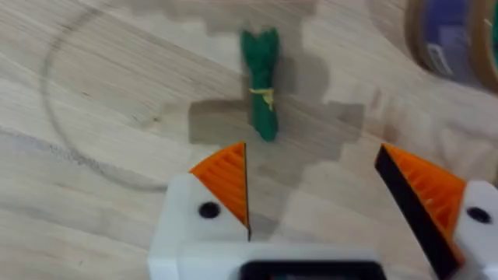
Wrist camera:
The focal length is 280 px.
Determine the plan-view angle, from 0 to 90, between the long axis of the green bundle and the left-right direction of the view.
90°
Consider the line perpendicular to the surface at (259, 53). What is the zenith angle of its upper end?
25°
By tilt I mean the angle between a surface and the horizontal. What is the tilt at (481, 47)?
88°
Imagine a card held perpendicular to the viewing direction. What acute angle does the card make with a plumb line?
71°
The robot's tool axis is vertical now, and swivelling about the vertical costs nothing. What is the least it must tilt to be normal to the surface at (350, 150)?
0°
